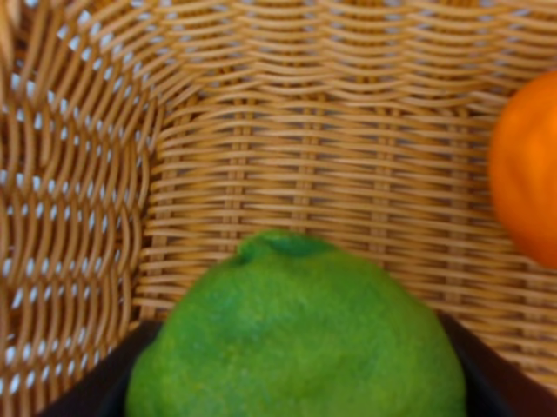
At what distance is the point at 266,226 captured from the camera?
21.1cm

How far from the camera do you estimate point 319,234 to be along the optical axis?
0.683 ft

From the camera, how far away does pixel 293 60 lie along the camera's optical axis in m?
0.207

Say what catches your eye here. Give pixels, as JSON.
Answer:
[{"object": "green fruit", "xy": [296, 340]}, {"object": "tangerine", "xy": [526, 166]}]

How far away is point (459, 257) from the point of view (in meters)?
0.205

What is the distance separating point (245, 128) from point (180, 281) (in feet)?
0.229

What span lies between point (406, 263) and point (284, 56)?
0.094 m

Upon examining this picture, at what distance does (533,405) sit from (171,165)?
16.7 centimetres

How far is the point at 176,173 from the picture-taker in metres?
0.225

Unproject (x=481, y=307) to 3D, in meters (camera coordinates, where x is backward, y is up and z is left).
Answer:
(-0.203, -0.036, -0.078)

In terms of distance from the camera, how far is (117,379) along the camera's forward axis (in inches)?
4.42

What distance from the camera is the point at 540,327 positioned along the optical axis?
20.0 centimetres

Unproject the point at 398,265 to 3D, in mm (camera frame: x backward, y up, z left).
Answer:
(-205, -21, -47)

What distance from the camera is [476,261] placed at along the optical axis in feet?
0.670

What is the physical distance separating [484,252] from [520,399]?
10.9cm
